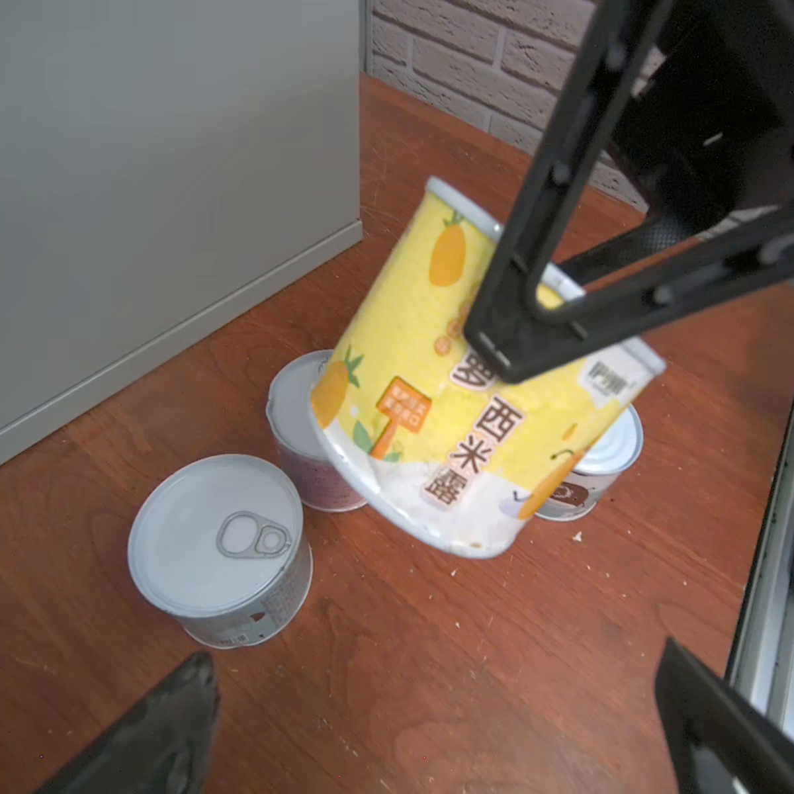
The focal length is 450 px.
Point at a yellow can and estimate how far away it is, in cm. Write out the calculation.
Position in the image: (456, 450)
Opposite edges: (362, 303), (567, 472)
Size in pixels = √((567 - 362)² + (472 - 303)²) = 266 px
True size ≈ 6.2 cm
Depth = focal length · true size / size in pixels = 450 · 6.2 / 266 = 10.5 cm
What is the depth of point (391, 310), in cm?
10.2
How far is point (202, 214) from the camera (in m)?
0.296
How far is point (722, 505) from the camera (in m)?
0.331
